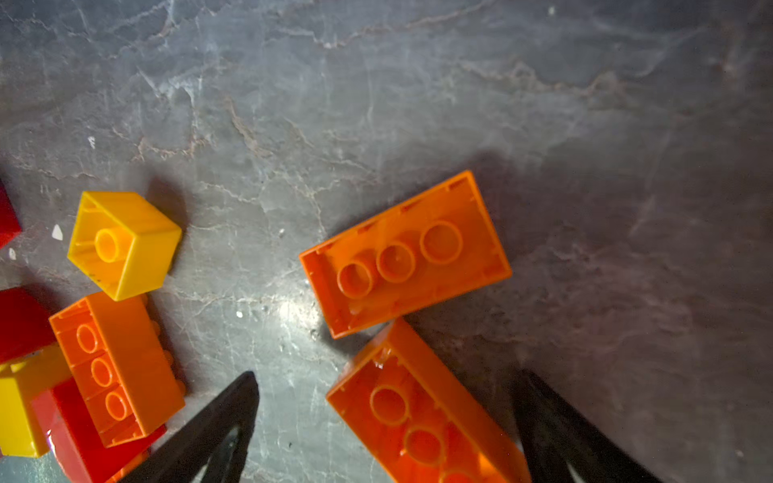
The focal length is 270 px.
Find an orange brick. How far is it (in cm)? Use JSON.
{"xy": [119, 361], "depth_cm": 12.0}
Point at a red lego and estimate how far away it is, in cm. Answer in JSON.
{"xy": [89, 463], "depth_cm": 12.2}
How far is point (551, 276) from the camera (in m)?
0.089
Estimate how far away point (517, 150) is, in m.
0.087
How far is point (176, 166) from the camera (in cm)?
12.5
